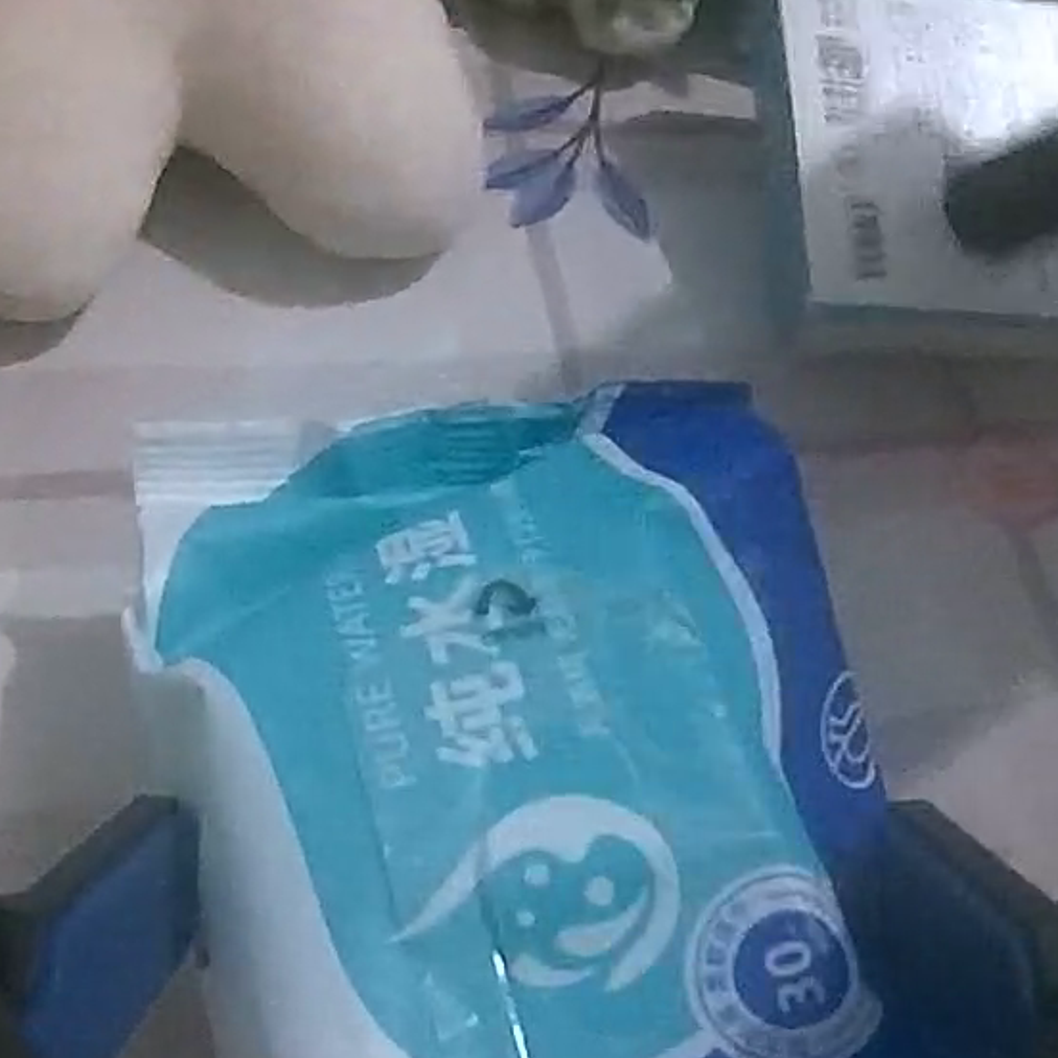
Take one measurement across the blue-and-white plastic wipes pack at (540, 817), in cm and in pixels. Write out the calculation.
Real size ≈ 6.8 cm
Opposite edges: (201, 898), (869, 740)
Apparent size = √((869 − 201)² + (898 − 740)²) = 686 px
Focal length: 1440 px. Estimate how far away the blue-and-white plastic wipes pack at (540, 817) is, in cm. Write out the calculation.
Depth = focal length × real size ÷ apparent size = 1440 × 6.8 ÷ 686 = 14.3 cm
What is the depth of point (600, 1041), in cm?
12.3
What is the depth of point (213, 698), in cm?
13.8
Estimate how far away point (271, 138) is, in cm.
23.3
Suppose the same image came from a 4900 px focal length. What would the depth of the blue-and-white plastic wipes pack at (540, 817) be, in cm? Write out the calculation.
Depth = focal length × real size ÷ apparent size = 4900 × 6.8 ÷ 686 = 48.6 cm
